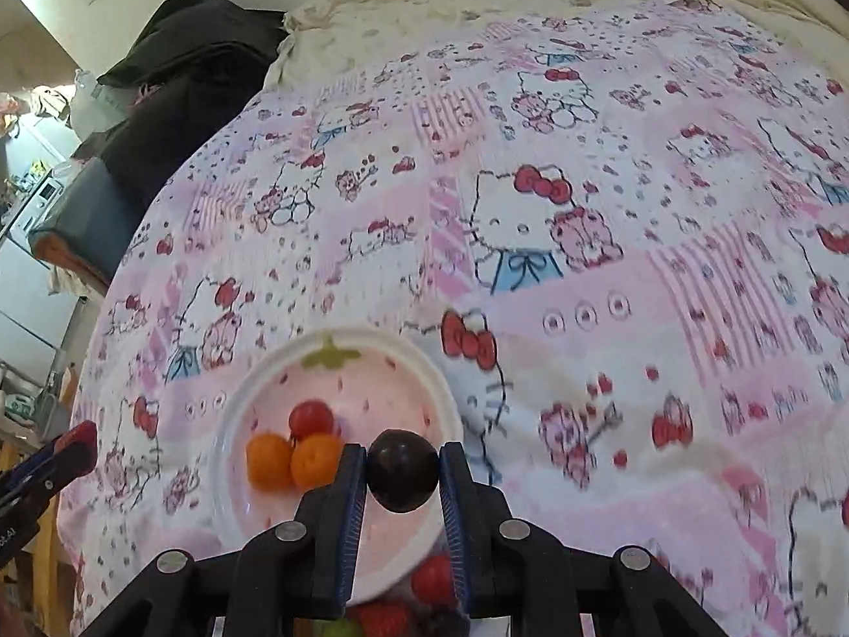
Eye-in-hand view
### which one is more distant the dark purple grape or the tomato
The tomato

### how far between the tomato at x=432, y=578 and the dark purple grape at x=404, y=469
Roughly 11.2 cm

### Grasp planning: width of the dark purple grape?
Roughly 2.5 cm

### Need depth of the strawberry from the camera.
Roughly 18.1 cm

